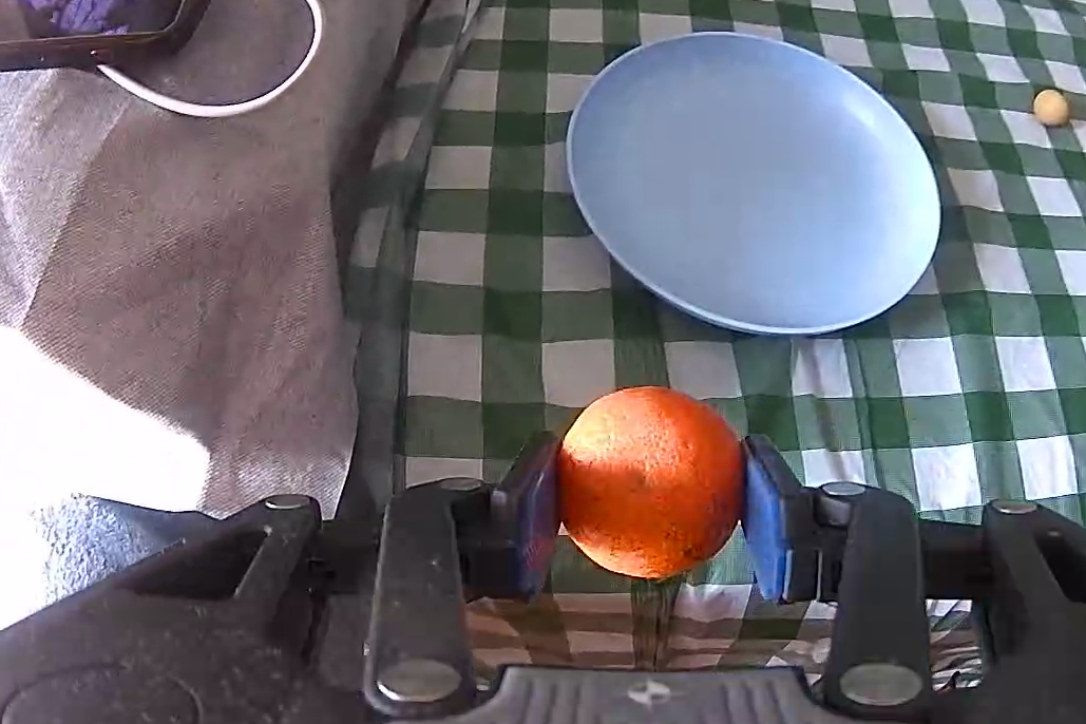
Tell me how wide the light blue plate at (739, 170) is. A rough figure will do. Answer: About 8 inches across.
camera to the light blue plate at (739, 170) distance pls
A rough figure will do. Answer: 16 inches, roughly.
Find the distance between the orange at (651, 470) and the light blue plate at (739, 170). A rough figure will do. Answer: Looks like 12 inches.
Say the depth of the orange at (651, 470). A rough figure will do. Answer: The depth is 5 inches.
